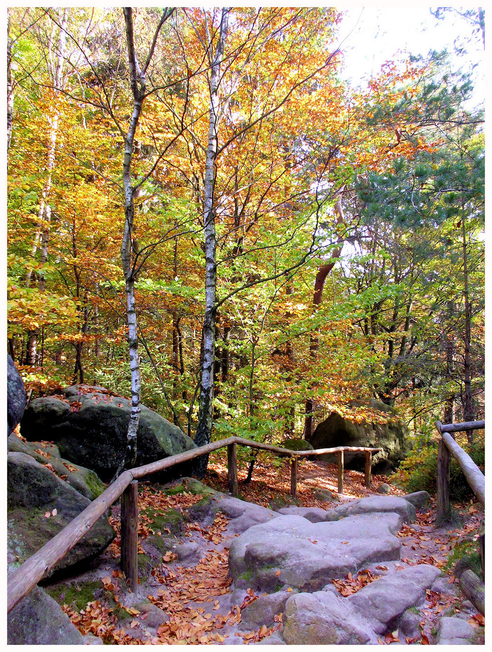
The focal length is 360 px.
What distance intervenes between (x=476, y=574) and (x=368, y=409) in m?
7.35

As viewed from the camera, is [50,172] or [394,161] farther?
[50,172]

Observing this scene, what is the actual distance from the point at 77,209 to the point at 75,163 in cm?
109

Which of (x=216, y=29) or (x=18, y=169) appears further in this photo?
(x=18, y=169)

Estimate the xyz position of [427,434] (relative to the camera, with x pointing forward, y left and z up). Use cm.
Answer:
(695, -345, -207)

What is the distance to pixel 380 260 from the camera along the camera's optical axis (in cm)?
1505

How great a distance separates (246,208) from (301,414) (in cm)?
486

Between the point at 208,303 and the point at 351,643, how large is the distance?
471 cm

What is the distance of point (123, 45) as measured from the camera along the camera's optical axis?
8.46m

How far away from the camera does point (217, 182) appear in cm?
893

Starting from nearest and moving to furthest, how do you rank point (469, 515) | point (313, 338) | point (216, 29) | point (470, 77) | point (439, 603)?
point (439, 603)
point (469, 515)
point (216, 29)
point (470, 77)
point (313, 338)

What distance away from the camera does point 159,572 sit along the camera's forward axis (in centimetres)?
348

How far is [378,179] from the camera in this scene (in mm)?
6145

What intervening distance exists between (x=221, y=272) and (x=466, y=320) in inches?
187

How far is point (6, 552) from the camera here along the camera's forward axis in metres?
2.34

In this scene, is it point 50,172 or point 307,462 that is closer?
point 50,172

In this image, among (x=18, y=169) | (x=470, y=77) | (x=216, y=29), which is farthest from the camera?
(x=18, y=169)

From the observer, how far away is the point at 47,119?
821 centimetres

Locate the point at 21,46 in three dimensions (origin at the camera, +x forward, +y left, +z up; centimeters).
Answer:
(816, 502, 624)

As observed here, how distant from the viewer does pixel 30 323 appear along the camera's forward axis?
19.0 ft

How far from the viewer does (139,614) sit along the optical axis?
2.81 m

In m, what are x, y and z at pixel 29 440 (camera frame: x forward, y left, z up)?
(5.22, 3.10, -1.63)

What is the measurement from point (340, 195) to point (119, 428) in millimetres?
7719
